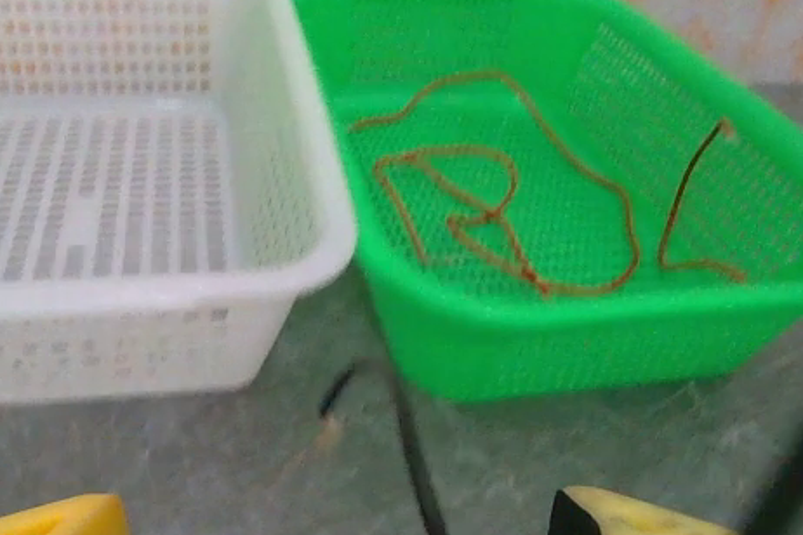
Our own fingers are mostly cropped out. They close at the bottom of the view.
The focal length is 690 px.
hand lateral shift for the white basket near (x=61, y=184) = 17.5 centimetres left
gripper advance to level with the white basket = 34.6 centimetres
